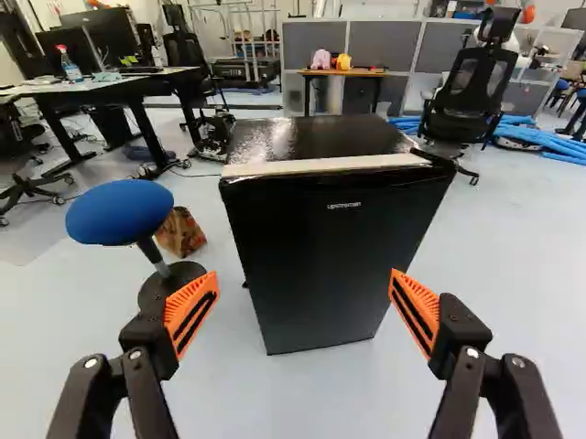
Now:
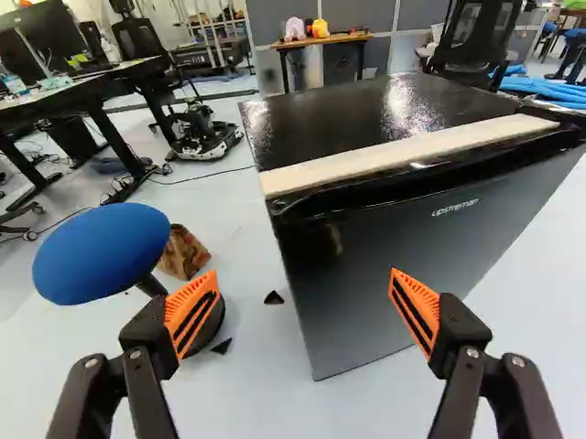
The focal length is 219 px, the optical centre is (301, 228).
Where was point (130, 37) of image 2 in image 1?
[177, 48]
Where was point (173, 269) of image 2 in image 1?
[173, 246]
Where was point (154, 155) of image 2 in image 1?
[178, 149]
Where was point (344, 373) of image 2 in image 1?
[295, 354]
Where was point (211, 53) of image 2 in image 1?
[248, 68]
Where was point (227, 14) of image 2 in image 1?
[268, 35]
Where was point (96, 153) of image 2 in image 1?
[129, 140]
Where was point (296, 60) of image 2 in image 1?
[319, 86]
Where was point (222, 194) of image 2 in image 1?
hidden
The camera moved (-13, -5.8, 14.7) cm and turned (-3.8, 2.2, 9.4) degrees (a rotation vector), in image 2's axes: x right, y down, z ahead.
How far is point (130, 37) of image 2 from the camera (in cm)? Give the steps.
Match in image 1: (177, 48)
Lens distortion: too large to triangulate
Depth by eye ≈ 162.1 cm
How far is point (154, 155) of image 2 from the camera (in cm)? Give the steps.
Match in image 1: (178, 149)
Lens distortion: small
With the camera's turn undone = (178, 149) rotated by (3.8, -2.2, -9.4) degrees = (150, 153)
Disparity in x = 150 - 154 = -4 px, too small to triangulate
Depth by eye ≈ 223.3 cm
